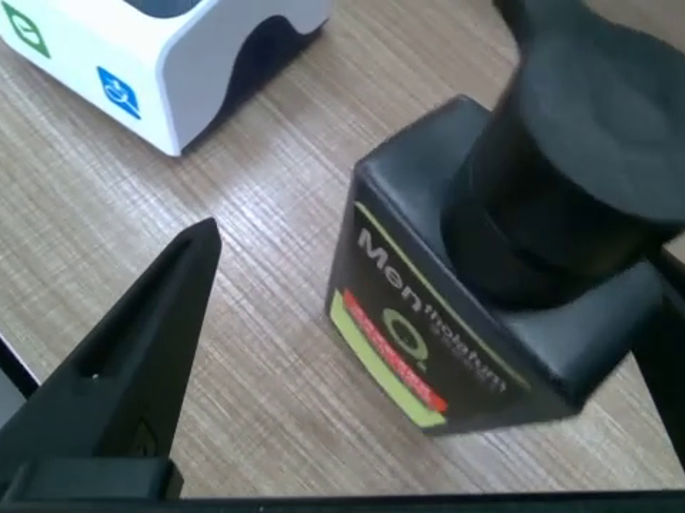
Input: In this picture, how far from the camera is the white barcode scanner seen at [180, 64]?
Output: about 0.163 m
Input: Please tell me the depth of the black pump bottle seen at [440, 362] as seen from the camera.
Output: about 0.115 m
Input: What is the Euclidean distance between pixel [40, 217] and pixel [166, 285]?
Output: about 0.113 m
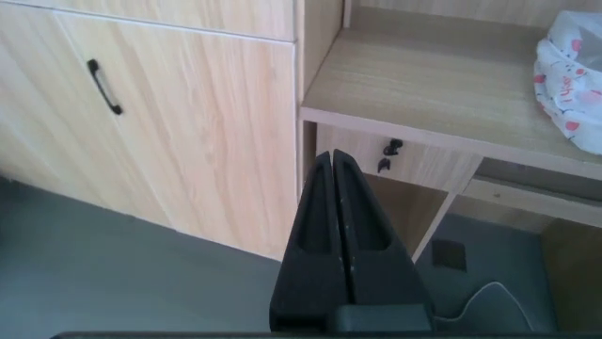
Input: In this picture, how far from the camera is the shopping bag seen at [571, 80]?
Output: about 0.461 m
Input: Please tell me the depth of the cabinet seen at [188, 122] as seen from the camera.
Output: about 0.601 m
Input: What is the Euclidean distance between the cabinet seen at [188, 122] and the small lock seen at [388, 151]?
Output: about 0.383 m
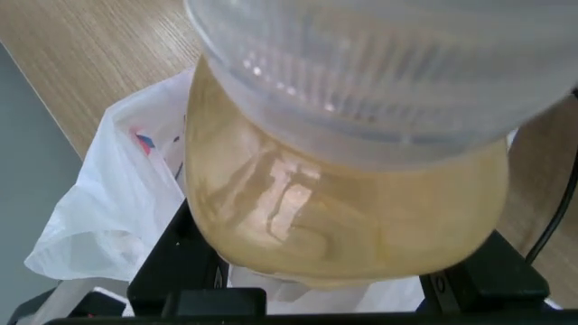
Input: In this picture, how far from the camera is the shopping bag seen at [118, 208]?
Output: about 0.146 m
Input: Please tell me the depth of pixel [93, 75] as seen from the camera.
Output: about 0.272 m
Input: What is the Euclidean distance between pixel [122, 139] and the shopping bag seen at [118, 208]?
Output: about 0.040 m
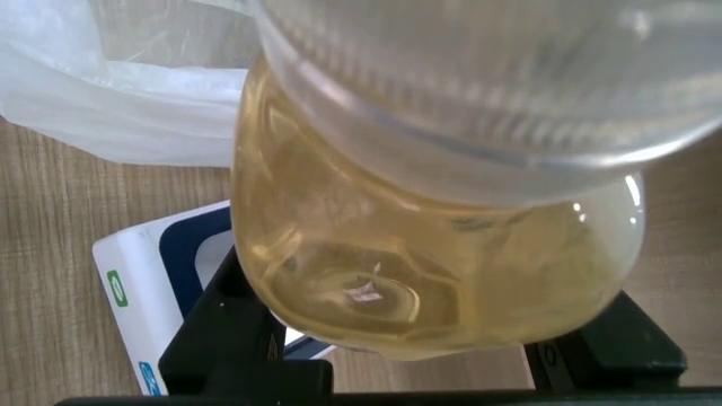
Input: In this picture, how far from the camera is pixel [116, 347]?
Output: about 0.184 m
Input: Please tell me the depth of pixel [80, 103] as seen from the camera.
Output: about 0.140 m
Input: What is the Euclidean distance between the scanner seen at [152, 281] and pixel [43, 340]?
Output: about 0.060 m
